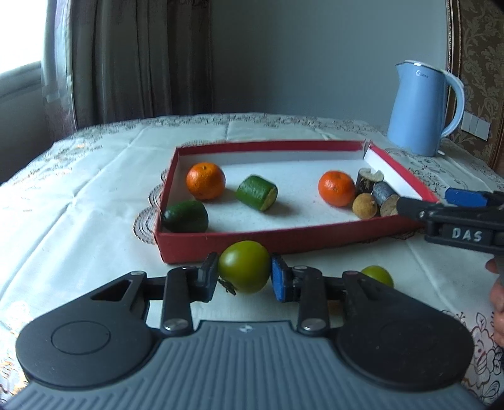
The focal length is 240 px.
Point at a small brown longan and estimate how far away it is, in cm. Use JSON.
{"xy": [364, 206], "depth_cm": 22.5}
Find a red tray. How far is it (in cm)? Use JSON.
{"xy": [283, 241], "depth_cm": 18.2}
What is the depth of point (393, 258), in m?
0.19
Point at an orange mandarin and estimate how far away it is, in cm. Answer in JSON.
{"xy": [205, 180], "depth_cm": 24.4}
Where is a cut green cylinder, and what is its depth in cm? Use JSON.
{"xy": [257, 193], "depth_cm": 23.0}
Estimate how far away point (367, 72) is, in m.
0.88
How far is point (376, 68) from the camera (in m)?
0.85
